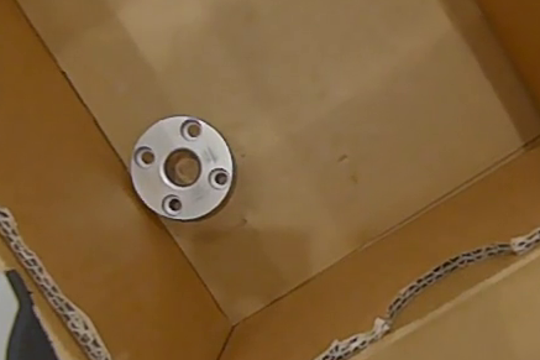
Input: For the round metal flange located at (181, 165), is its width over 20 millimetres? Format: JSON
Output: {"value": true}
